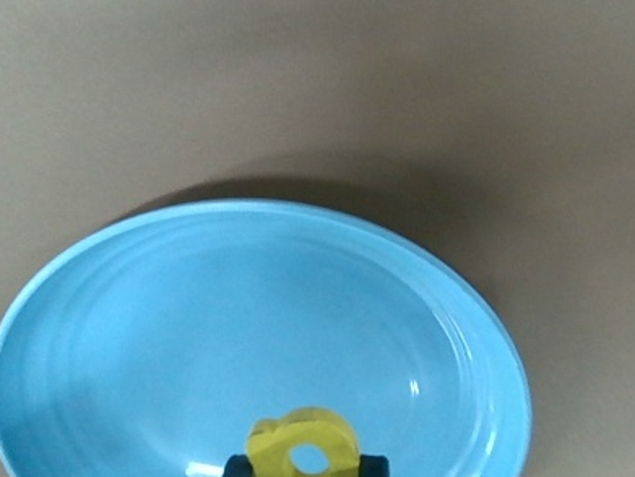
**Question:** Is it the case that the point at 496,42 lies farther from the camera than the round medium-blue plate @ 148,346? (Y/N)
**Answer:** N

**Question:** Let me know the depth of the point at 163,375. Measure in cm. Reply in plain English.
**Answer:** Depth: 24.2 cm.

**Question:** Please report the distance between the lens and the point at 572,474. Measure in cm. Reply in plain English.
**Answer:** 27.0 cm.

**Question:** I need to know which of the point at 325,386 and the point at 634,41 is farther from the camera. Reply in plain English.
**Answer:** The point at 325,386 is the more distant one.

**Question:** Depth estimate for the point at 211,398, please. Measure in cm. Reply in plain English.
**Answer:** Looks like 24.6 cm.

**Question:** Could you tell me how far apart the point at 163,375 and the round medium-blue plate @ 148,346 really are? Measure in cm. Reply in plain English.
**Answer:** About 1.4 cm, straight-line.

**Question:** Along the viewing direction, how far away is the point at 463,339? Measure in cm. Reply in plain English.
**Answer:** Close to 22.1 cm.

